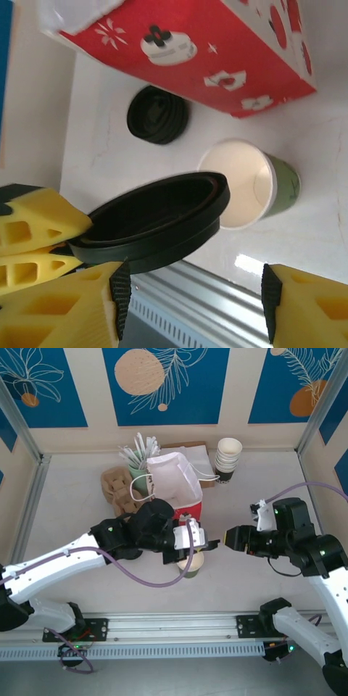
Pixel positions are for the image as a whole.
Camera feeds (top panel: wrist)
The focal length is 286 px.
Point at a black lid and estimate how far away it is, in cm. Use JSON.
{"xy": [154, 218], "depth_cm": 19.1}
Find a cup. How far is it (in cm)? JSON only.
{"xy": [251, 185], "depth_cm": 37.3}
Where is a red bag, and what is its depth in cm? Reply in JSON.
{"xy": [201, 50], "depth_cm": 21.8}
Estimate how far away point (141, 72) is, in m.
0.243
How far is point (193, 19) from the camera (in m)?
0.186
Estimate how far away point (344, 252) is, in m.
0.302
